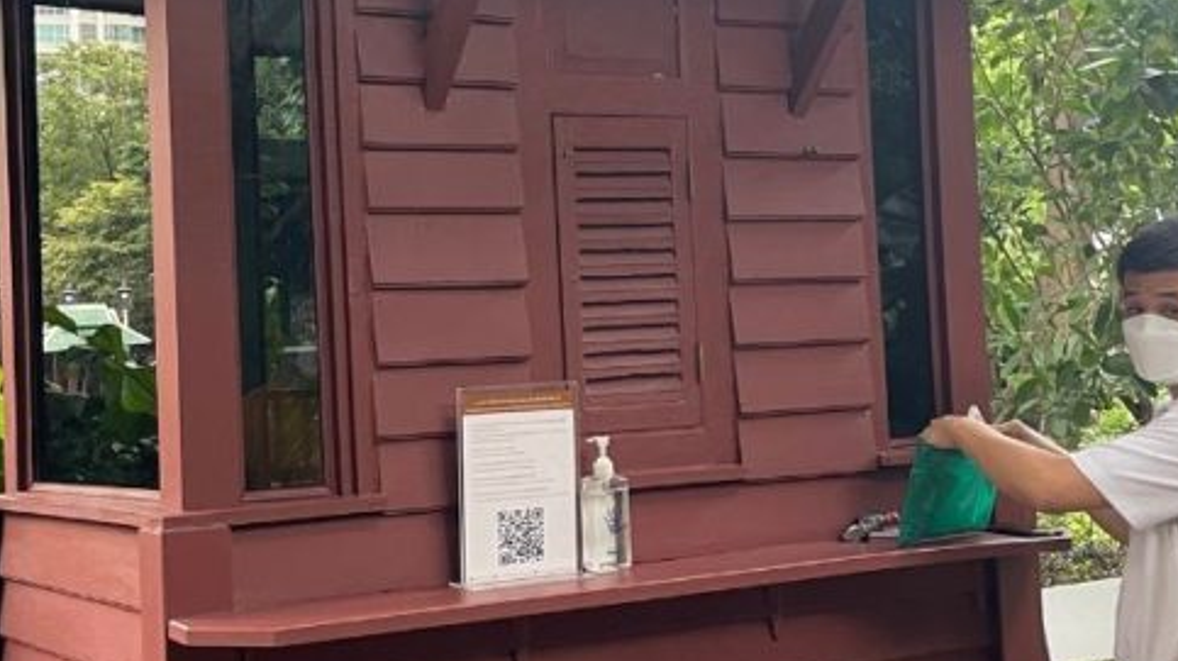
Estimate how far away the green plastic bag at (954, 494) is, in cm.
359.2
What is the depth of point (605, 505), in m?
3.34
